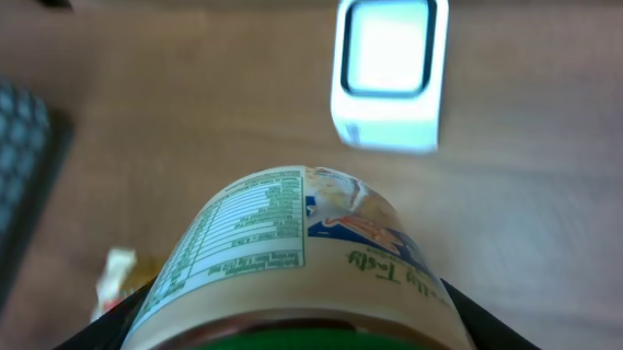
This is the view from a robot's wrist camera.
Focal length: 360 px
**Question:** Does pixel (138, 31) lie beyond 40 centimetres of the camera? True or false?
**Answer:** true

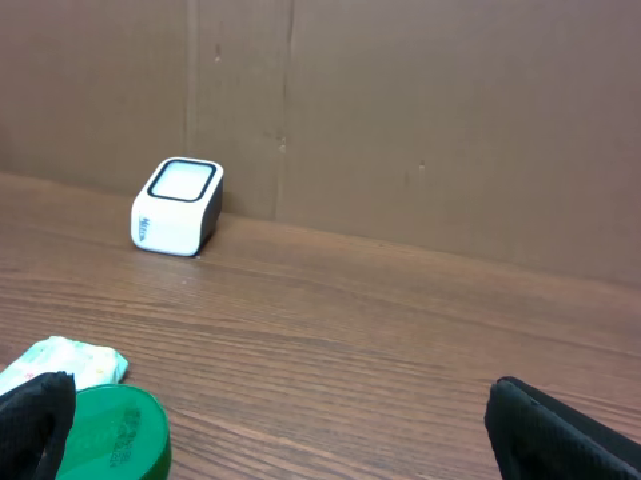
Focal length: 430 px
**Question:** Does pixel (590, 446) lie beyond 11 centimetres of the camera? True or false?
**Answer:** false

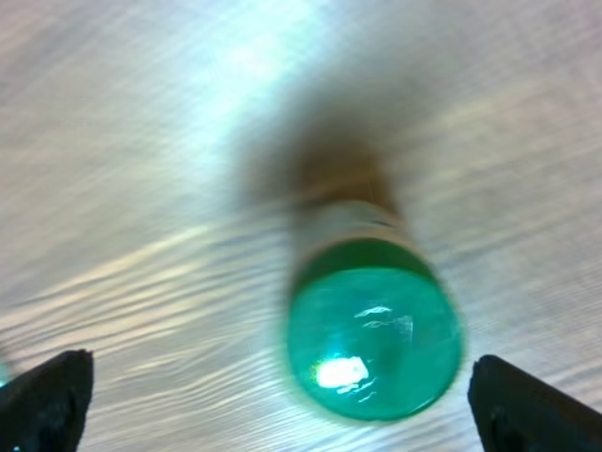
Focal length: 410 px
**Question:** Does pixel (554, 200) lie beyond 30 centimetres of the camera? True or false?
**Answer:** false

